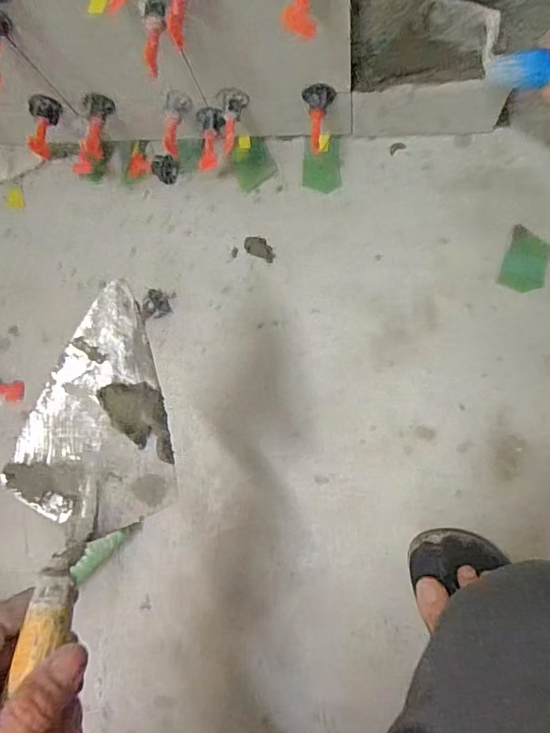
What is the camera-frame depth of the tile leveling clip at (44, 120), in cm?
53.3
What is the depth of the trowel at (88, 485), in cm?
28.9
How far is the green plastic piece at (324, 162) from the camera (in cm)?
56.2
